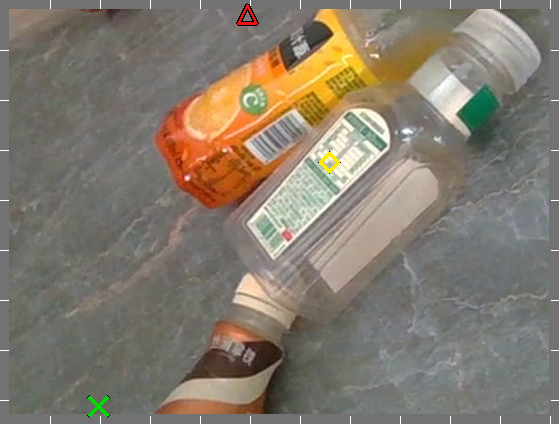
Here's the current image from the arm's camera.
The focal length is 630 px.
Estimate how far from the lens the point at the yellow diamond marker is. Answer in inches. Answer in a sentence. Looking through the camera, the point at the yellow diamond marker is about 10.9 in away.
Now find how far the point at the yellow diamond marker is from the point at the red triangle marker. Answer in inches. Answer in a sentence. The estimated distance from the point at the yellow diamond marker to the point at the red triangle marker is 8.3 in.
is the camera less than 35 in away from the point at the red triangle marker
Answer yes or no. Yes.
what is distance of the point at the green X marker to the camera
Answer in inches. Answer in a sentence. The point at the green X marker sits 15.1 in from the camera.
